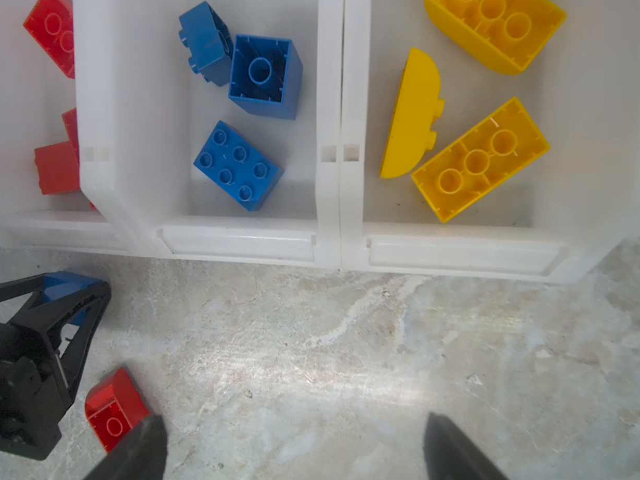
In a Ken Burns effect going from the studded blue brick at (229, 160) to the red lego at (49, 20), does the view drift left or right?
Left
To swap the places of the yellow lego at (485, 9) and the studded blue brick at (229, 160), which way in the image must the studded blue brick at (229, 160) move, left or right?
Right
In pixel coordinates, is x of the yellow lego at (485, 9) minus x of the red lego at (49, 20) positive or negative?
Positive
